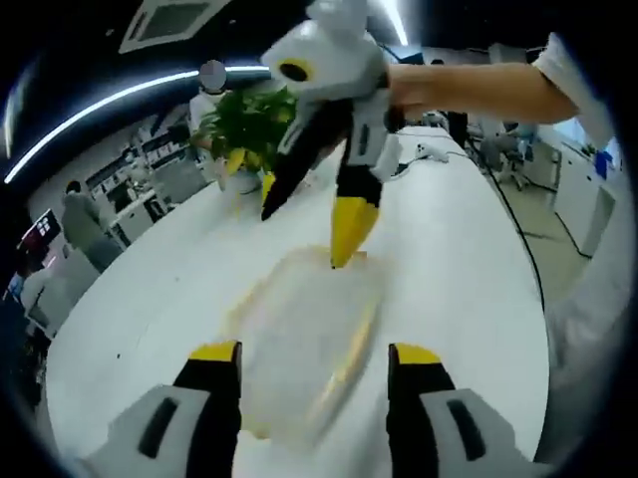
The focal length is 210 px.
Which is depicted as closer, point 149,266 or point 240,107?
point 240,107

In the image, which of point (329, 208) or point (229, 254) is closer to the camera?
point (229, 254)

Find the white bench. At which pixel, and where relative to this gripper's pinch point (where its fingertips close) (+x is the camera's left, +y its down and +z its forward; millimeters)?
(469,269), offset (-214, -19, 110)

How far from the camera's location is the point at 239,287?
311 millimetres

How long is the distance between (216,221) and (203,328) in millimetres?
380

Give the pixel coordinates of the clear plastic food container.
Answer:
(304, 334)

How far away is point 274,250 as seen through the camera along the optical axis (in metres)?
0.371

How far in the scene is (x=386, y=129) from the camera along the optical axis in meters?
0.109

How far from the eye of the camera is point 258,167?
0.448 m

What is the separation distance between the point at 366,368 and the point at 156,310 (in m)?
0.373

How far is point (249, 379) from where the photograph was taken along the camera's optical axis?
0.185 meters

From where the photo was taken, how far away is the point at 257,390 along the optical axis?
0.571 feet

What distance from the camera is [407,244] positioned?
0.307 m

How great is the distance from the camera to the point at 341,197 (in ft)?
0.432

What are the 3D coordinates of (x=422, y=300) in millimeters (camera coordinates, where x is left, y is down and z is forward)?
(-126, 63, 222)

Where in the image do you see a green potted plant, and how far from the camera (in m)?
(244, 124), 0.394 m

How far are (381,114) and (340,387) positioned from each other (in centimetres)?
22.5

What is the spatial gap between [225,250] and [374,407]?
0.386m

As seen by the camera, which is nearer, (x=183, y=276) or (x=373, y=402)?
(x=373, y=402)

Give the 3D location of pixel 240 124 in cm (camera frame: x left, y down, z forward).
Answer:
(16.9, -27.3, 39.2)
